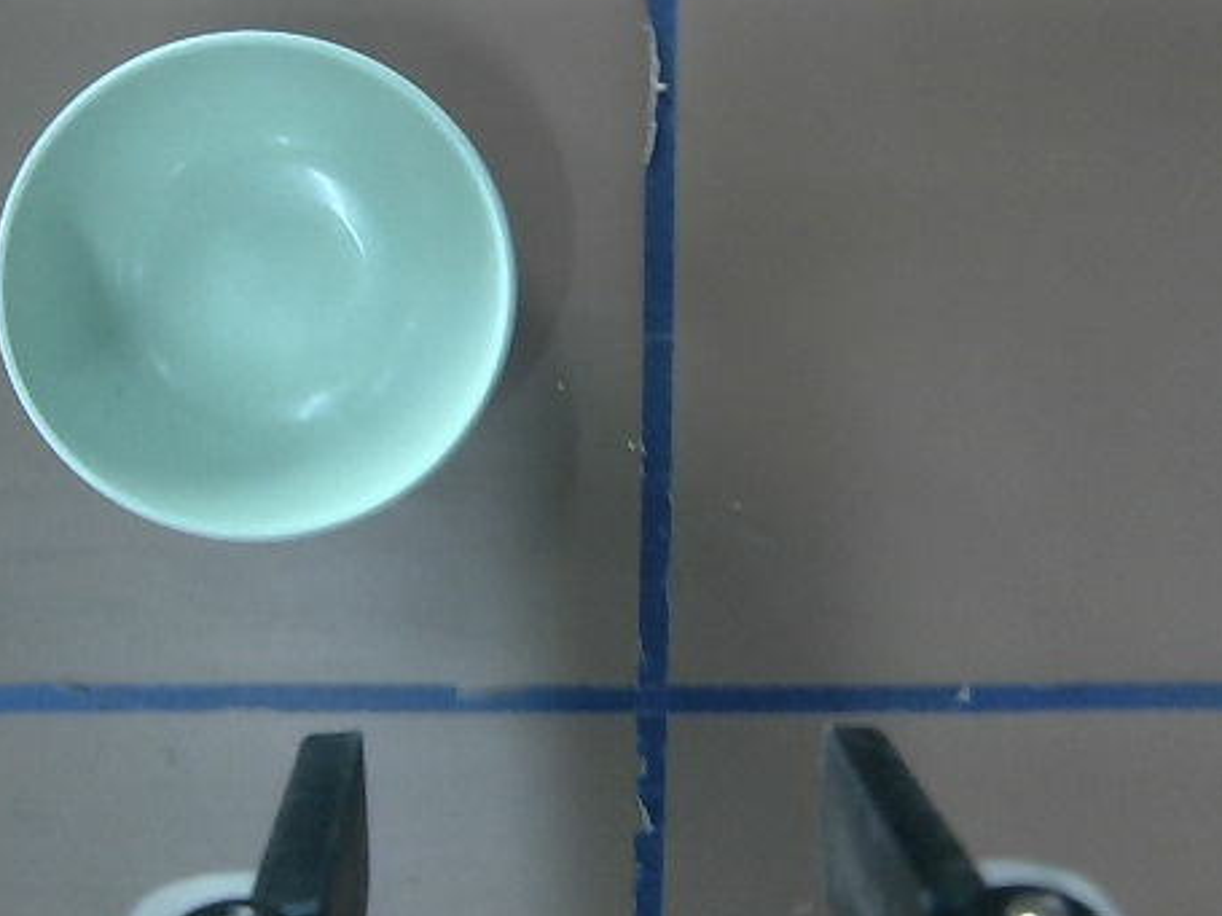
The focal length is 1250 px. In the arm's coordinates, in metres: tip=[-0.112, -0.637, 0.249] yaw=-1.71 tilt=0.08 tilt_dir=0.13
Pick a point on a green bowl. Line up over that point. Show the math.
Green bowl: at (256, 264)
Where the gripper would land: (553, 494)
Error right in the picture ~ -0.094 m
Error up in the picture ~ 0.077 m
Picture right, in the arm's axes = (cos(yaw), sin(yaw)) = (cos(-1.71), sin(-1.71)) = (-0.139, -0.990)
Picture up, in the arm's axes = (-sin(yaw), cos(yaw)) = (0.990, -0.139)
Move = error right * picture right + error up * picture up = -0.094 * (-0.139, -0.990) + 0.077 * (0.990, -0.139) = (0.089, 0.082) m
Target = tip + move = (-0.112, -0.637) + (0.089, 0.082) = (-0.023, -0.555) m
Distance to move = sqrt(0.089**2 + 0.082**2) = 0.121 m
Lined up before moving (within 0.02 m)? 0.121 >= 0.02, so no
